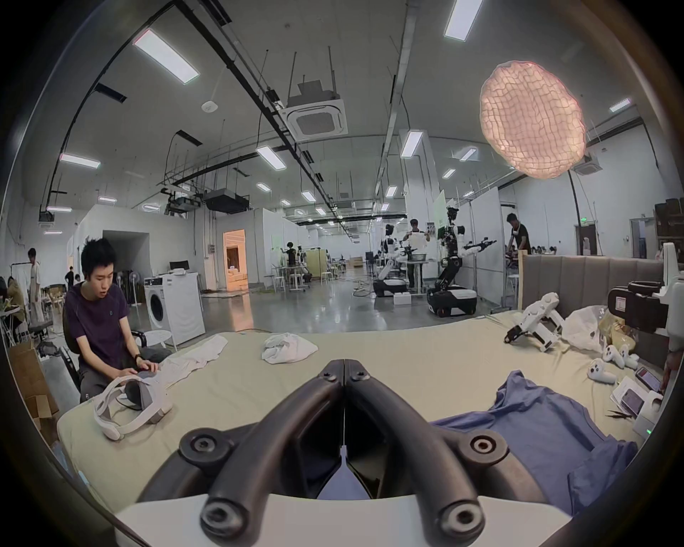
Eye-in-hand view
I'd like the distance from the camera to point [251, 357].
It's about 783 mm away.
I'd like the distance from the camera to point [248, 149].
It's about 5090 mm away.
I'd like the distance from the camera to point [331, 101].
It's about 2294 mm away.
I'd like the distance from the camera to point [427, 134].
It's about 5194 mm away.
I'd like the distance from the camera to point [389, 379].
It's about 590 mm away.
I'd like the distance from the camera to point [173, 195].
It's about 4971 mm away.
